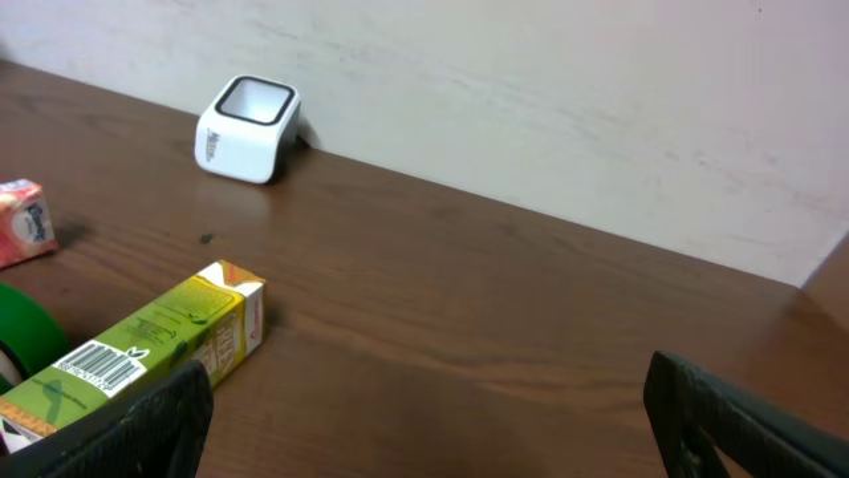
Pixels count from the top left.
Operator: Quick check: width of the barcode at pixel (98, 364)?
Robot: The width across the barcode at pixel (98, 364) works out to 0.018 m.
Operator: Who's farther from the camera here, the barcode at pixel (98, 364) or the green packet?
Robot: In this photo, of the barcode at pixel (98, 364) and the green packet, the more distant one is the green packet.
Operator: I'm wondering how far the green packet at pixel (199, 324) is from the barcode at pixel (98, 364).
Robot: distance from the barcode at pixel (98, 364) to the green packet at pixel (199, 324) is roughly 0.047 m
